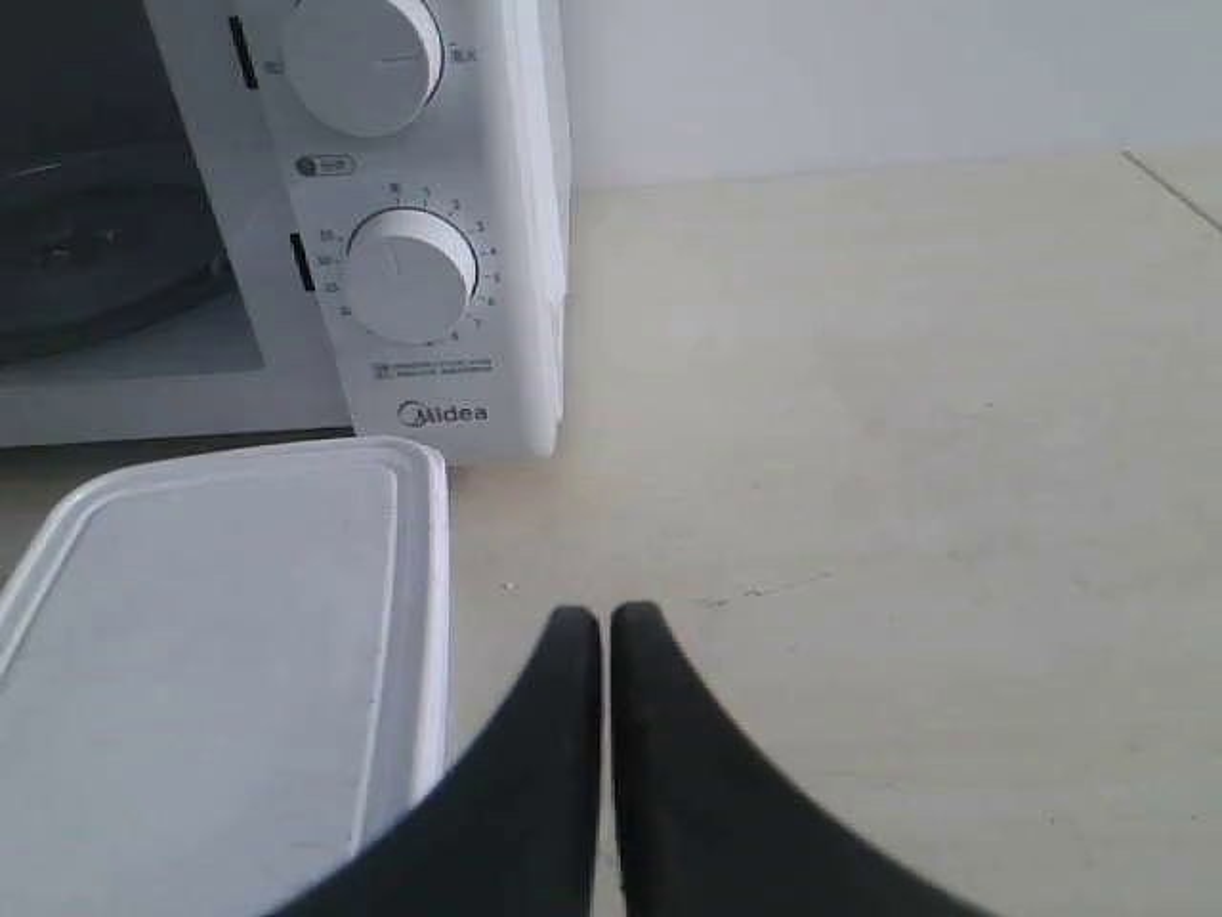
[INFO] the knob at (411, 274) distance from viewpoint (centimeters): 33
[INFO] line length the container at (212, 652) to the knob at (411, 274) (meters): 0.14
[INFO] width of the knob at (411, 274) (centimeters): 4
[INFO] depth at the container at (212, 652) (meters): 0.27
